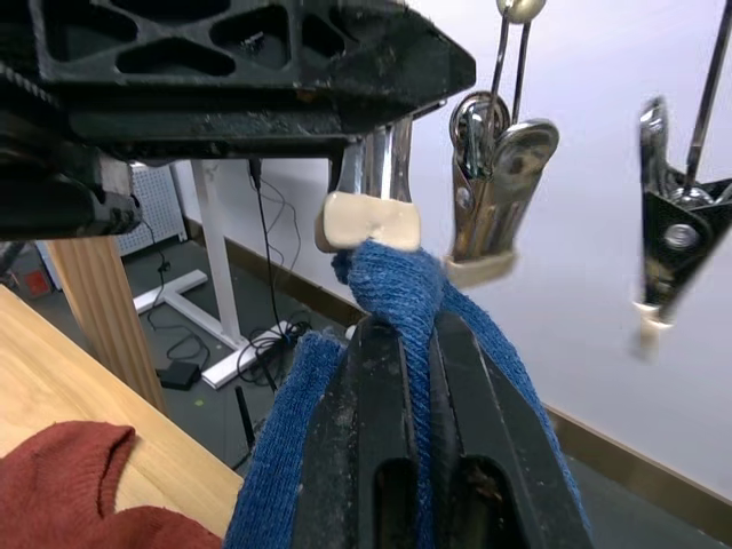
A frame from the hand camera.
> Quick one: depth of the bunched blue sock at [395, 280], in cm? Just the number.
8.6
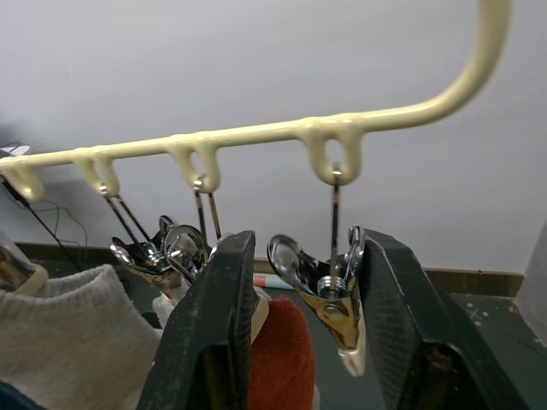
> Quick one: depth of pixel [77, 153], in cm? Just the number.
15.3
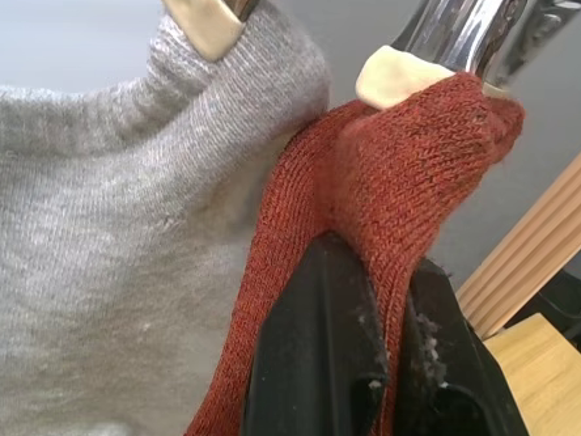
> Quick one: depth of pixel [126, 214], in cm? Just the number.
10.7
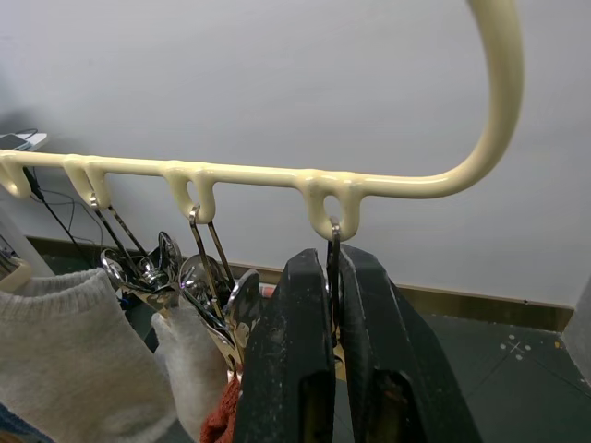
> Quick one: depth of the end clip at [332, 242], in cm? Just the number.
9.9
